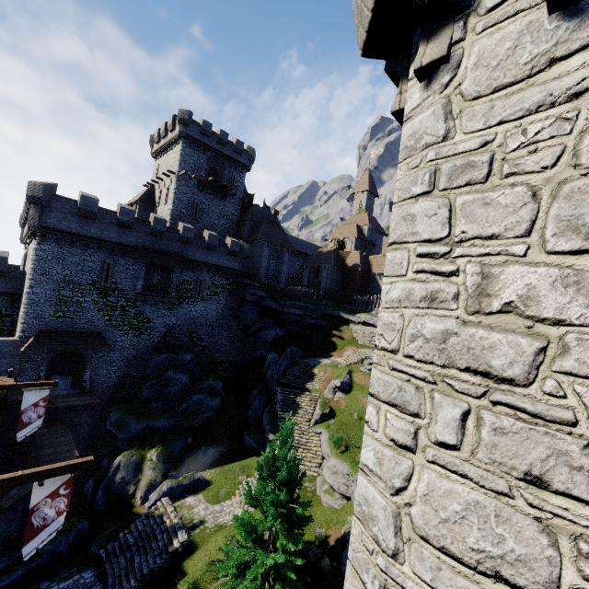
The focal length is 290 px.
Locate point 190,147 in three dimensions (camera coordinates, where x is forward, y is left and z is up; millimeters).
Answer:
(37969, 13348, 18925)

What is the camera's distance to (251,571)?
12195 millimetres

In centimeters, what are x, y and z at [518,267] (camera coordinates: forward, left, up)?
(213, -162, 20)

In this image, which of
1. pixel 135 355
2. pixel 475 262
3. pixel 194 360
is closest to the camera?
pixel 475 262

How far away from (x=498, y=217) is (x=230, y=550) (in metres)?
17.0

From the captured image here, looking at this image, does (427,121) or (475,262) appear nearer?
(475,262)

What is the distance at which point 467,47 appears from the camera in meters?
2.60

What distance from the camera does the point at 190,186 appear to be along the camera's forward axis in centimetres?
3822

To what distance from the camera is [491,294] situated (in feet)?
7.29

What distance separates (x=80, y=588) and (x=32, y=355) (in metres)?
17.2

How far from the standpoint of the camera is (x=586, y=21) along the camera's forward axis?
204cm

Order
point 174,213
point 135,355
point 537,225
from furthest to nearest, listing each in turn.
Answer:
1. point 174,213
2. point 135,355
3. point 537,225

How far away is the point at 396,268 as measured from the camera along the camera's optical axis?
2.91 m

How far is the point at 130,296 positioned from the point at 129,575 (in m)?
21.3

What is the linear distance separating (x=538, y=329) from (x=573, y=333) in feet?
0.57

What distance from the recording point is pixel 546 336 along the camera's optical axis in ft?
6.48

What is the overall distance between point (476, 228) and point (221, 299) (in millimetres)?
35457

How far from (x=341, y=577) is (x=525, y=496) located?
15.7 m

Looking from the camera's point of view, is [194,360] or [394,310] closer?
[394,310]

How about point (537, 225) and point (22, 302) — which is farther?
point (22, 302)

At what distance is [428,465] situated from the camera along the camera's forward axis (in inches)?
93.7

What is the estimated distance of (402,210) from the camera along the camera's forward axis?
9.68 feet

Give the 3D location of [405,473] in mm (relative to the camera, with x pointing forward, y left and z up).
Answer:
(2498, -941, -1518)
